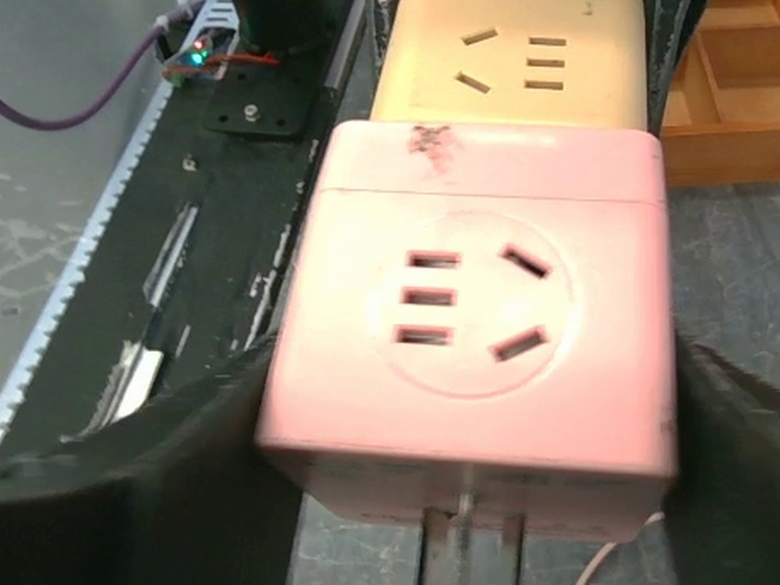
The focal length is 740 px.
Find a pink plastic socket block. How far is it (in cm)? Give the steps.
Position in the image: (473, 362)
Endpoints: (284, 323), (671, 336)
Apparent span = √((671 - 284)² + (336 - 323)²) = 387 px
Real span ≈ 5.8 cm
Distance = focal length × real span / apparent span = 740 × 5.8 / 387 = 11.1 cm
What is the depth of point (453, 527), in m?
0.124
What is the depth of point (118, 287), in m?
0.426
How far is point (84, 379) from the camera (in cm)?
39.5
